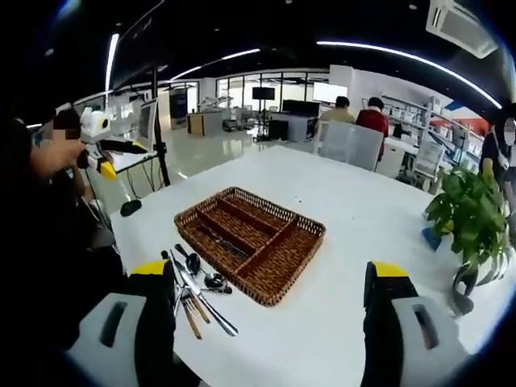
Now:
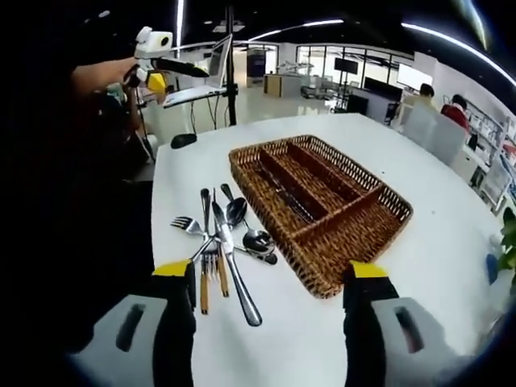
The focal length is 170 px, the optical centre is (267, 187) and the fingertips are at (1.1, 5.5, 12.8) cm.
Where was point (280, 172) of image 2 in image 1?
[216, 226]
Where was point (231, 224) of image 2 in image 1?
[193, 274]
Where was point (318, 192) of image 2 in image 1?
[248, 234]
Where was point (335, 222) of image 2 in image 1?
[265, 254]
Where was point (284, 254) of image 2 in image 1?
[235, 285]
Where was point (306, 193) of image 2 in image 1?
[238, 239]
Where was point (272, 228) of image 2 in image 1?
[221, 270]
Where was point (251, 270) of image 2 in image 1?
[218, 301]
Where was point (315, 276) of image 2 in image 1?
[258, 293]
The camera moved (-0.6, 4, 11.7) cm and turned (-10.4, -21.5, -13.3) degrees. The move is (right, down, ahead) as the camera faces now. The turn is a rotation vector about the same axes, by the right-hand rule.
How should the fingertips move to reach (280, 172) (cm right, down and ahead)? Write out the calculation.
Same point in image 1: (216, 226)
Lens distortion: too large to triangulate
Estimated depth ≈ 35.6 cm
Right of the camera ≈ 2.9 cm
Down from the camera ≈ -3.2 cm
Offset = (right, down, depth) − fingertips = (2.9, -3.2, 35.6) − (1.1, 5.5, 12.8) = (1.8, -8.7, 22.8) cm
Would closing now pinch that exact spot? no
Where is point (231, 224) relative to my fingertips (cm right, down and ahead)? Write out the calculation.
Same point in image 1: (193, 274)
Lens distortion: too large to triangulate
Estimated depth ≈ 27.7 cm
Right of the camera ≈ -6.0 cm
Down from the camera ≈ 6.2 cm
Offset = (right, down, depth) − fingertips = (-6.0, 6.2, 27.7) − (1.1, 5.5, 12.8) = (-7.1, 0.7, 14.9) cm
Would closing now pinch that exact spot? no
